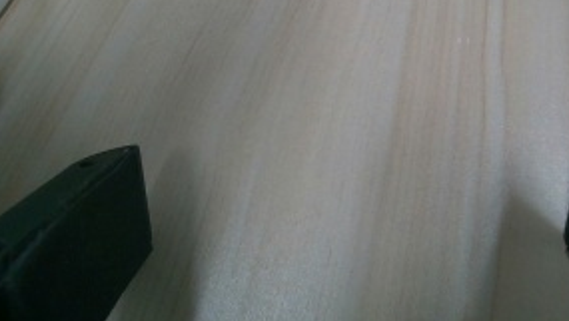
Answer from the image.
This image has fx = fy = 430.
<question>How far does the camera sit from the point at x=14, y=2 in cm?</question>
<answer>13.1 centimetres</answer>
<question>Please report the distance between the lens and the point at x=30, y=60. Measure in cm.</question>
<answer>12.2 centimetres</answer>
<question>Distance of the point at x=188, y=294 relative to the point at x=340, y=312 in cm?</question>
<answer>3.2 centimetres</answer>
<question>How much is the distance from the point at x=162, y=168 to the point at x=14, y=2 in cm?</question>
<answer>7.4 centimetres</answer>
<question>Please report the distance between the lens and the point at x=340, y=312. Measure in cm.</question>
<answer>9.2 centimetres</answer>
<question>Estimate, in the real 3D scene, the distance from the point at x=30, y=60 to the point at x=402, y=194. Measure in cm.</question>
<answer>10.6 centimetres</answer>
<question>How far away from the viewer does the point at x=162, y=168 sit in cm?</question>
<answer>10.7 centimetres</answer>
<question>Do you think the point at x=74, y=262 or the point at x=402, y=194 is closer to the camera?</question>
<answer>The point at x=74, y=262</answer>
